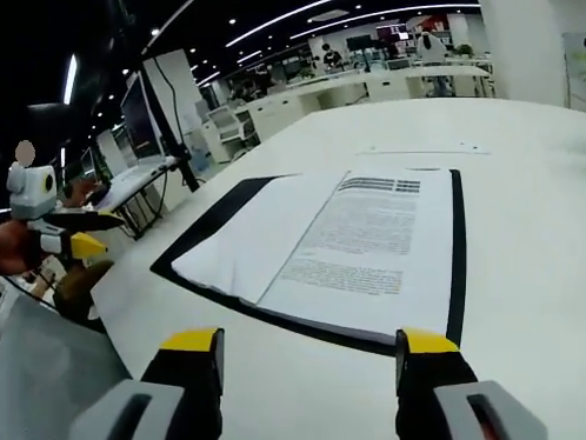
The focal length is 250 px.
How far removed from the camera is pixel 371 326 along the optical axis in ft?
0.605

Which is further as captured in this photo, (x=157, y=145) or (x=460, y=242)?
(x=157, y=145)

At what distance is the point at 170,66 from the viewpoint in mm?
3706

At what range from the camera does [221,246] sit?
0.381 meters

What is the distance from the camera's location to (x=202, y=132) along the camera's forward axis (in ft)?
11.247

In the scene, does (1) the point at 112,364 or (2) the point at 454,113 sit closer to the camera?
(1) the point at 112,364

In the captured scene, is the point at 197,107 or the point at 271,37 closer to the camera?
the point at 197,107

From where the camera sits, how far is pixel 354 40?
14.467 ft

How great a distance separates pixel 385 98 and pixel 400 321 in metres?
2.349

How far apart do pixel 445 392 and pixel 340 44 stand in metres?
6.426

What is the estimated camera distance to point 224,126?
3.204 meters

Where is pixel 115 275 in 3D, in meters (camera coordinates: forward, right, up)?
(0.447, -0.401, -0.122)

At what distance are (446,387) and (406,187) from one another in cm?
31.1

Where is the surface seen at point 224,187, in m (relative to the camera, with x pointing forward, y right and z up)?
(0.629, -0.180, 0.085)

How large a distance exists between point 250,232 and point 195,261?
10.0 cm

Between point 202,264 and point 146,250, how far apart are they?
0.241 meters

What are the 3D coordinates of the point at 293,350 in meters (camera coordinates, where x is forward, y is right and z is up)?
(0.202, 0.000, -0.117)

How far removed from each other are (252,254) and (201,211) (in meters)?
0.277

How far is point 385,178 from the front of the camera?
37.5cm

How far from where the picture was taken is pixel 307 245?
306 millimetres

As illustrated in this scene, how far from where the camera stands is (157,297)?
1.097 ft

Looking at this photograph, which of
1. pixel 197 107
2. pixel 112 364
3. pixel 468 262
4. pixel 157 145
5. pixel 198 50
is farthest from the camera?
pixel 198 50

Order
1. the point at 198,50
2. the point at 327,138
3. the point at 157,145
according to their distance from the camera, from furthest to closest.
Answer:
1. the point at 198,50
2. the point at 327,138
3. the point at 157,145
